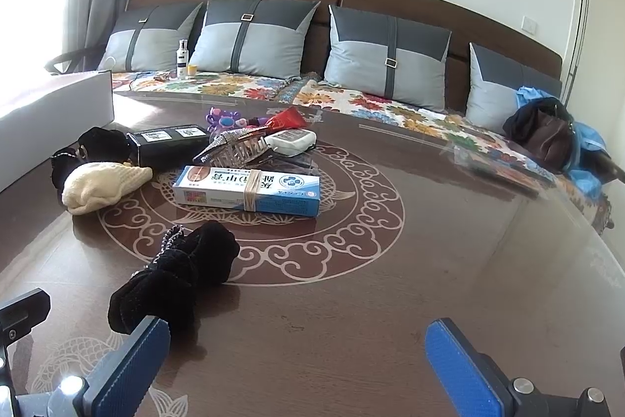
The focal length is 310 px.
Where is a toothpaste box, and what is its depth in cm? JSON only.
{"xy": [289, 193], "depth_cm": 28.4}
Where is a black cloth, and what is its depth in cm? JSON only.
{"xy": [198, 261], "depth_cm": 19.1}
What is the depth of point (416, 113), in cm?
109.6
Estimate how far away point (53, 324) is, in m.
0.16
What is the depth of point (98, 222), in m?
0.26
